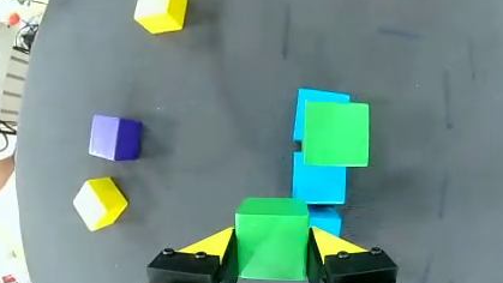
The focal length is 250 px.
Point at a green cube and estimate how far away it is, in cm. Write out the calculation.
Location: (336, 134)
Edge pixels: (304, 133), (369, 135)
Size in pixels = √((369 − 304)² + (135 − 133)²) = 65 px
Real size ≈ 3.0 cm
Distance from the camera = focal length × real size / size in pixels = 250 × 3.0 / 65 = 11.5 cm
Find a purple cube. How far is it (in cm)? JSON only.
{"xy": [114, 136], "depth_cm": 14.8}
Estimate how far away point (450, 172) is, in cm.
16.1
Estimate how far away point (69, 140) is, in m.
0.184
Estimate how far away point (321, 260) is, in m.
0.076
